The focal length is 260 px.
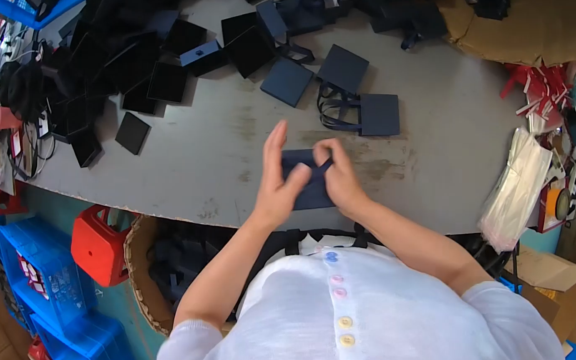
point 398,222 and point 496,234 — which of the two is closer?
point 398,222

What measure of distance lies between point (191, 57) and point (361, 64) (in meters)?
0.370

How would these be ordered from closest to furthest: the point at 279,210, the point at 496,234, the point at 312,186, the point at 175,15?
the point at 279,210, the point at 312,186, the point at 175,15, the point at 496,234

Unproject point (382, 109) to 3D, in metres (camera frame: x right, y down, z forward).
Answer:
(0.205, -0.153, 0.521)

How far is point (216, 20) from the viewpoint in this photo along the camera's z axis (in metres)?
0.510

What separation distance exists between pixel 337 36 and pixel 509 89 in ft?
1.807

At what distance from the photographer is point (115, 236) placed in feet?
2.973

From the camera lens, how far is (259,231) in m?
0.354

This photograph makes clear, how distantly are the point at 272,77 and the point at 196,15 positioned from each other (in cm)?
28.1

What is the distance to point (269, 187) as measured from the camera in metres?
0.353

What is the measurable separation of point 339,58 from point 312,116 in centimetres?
14.4

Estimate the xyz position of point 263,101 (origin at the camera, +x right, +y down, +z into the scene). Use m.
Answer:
(-0.055, -0.173, 0.555)

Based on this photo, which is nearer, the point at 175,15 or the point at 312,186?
the point at 312,186

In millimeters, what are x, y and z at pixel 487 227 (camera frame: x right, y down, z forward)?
(560, 151, 568)

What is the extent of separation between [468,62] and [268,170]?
619 mm

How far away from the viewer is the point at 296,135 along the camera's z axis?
0.567m

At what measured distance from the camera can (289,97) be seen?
535 millimetres

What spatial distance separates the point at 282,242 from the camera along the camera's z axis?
0.459 metres

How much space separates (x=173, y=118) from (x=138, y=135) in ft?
0.368

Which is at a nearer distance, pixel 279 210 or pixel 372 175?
pixel 279 210

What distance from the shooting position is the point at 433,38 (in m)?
0.521

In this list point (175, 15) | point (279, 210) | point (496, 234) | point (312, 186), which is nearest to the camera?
point (279, 210)

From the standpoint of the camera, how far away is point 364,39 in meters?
0.534
